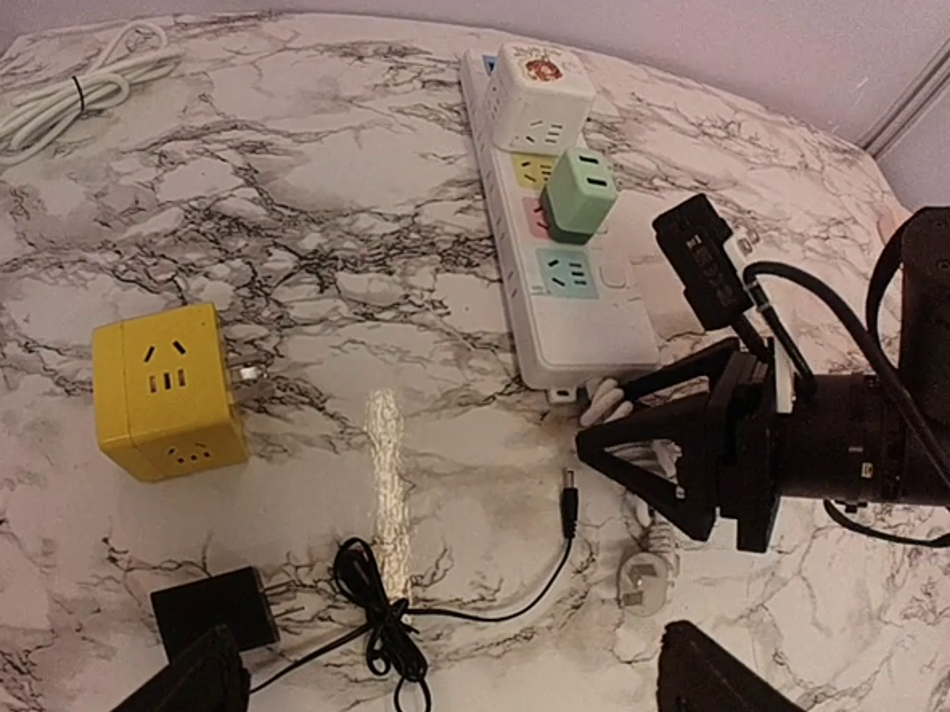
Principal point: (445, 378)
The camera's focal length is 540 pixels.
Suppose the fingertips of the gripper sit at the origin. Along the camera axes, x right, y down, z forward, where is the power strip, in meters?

0.068, -0.081, 0.197

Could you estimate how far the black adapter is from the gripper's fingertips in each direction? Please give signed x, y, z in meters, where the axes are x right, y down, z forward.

-0.098, 0.044, 0.107

